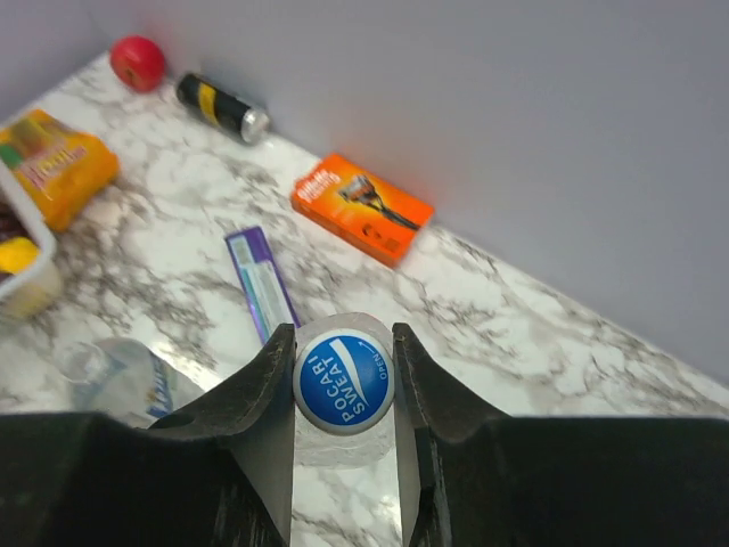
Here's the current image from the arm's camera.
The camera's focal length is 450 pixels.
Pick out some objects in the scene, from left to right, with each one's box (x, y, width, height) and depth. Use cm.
yellow object: [0, 109, 120, 122], 57.2 cm
white plastic basket: [0, 162, 63, 175], 49.6 cm
yellow object: [0, 237, 40, 38], 50.9 cm
red ball: [109, 35, 56, 57], 68.5 cm
black can: [177, 73, 93, 71], 65.6 cm
purple and white box: [226, 227, 75, 116], 52.4 cm
orange box: [292, 154, 142, 113], 60.4 cm

